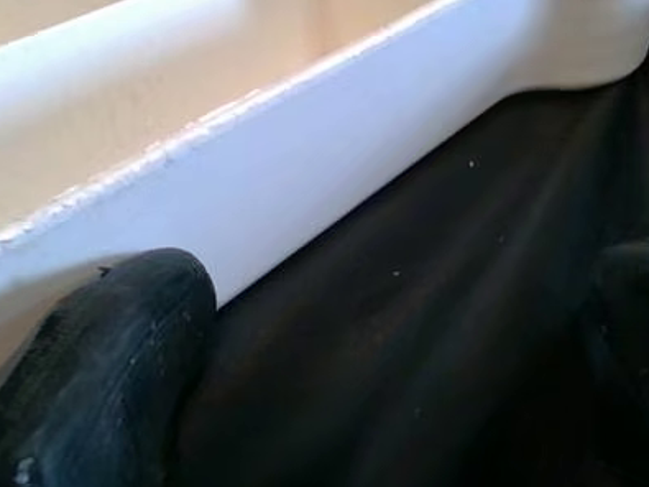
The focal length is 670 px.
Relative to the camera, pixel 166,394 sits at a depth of 8.1 cm.
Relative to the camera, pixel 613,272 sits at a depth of 8.9 cm.
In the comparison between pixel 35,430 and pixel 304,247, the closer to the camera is pixel 35,430.
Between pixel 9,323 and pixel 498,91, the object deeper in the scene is pixel 498,91.
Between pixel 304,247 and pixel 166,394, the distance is 4.8 cm.
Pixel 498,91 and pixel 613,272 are 7.4 cm apart.
